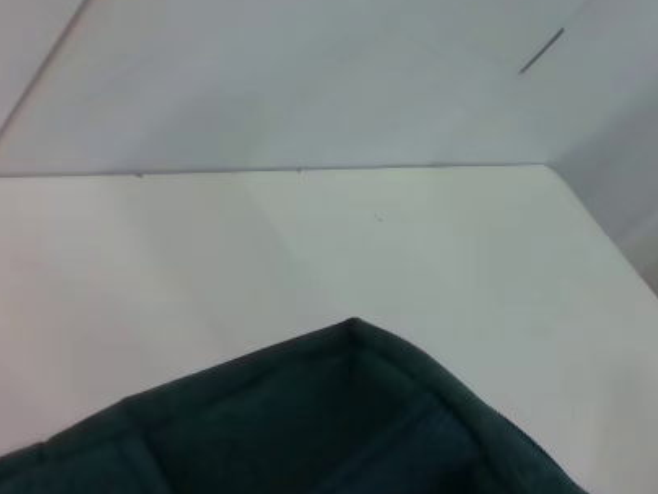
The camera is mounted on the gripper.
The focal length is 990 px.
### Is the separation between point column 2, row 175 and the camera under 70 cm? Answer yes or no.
Yes

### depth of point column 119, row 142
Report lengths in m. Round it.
0.50

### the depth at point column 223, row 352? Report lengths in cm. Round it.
49

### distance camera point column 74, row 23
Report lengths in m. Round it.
0.41

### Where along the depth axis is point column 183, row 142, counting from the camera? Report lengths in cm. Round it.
53

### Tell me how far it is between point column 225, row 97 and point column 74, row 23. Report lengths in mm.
120

